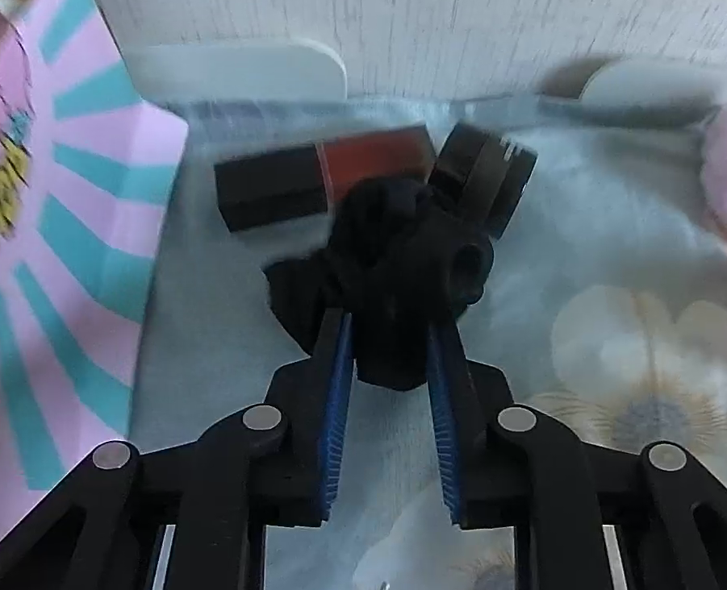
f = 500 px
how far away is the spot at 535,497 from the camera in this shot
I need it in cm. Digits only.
7
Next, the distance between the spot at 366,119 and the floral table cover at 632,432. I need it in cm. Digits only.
18
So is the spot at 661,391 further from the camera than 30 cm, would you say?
No
